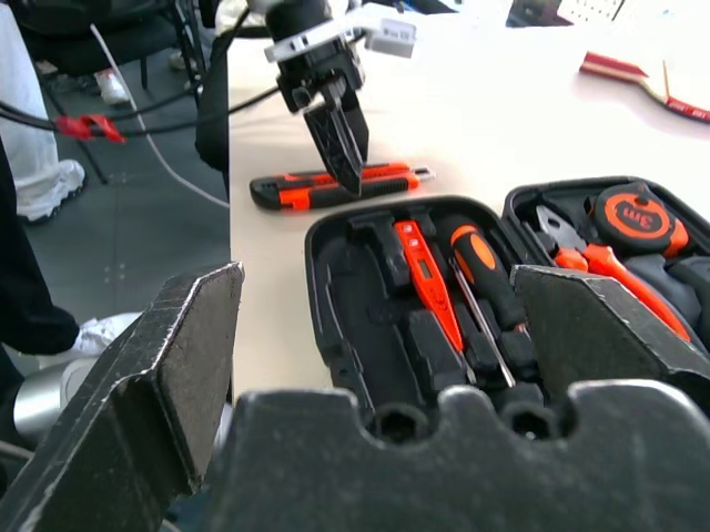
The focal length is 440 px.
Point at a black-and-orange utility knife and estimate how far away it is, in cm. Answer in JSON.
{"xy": [304, 191], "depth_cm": 33.3}
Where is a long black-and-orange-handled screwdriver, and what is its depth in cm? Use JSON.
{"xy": [479, 263], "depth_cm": 27.6}
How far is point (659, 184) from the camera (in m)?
0.342
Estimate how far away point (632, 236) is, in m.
0.289
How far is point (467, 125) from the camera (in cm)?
42.3
